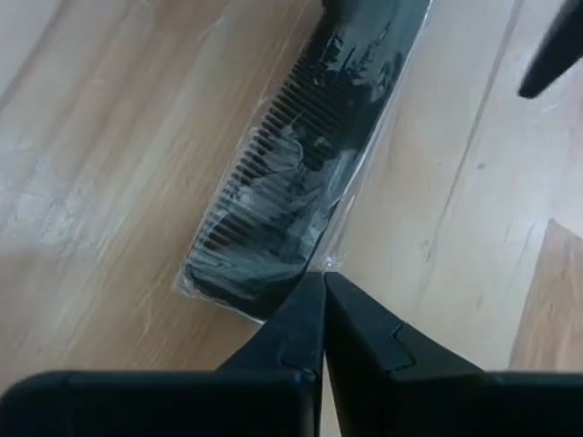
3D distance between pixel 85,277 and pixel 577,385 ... 0.10 metres
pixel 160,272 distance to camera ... 0.10 metres
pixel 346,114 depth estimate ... 0.11 metres
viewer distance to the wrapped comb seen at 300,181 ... 0.11 metres
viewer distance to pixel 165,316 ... 0.10 metres
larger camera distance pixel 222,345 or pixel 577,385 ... pixel 222,345
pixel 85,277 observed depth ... 0.10 metres
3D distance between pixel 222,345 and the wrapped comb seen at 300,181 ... 0.05 metres
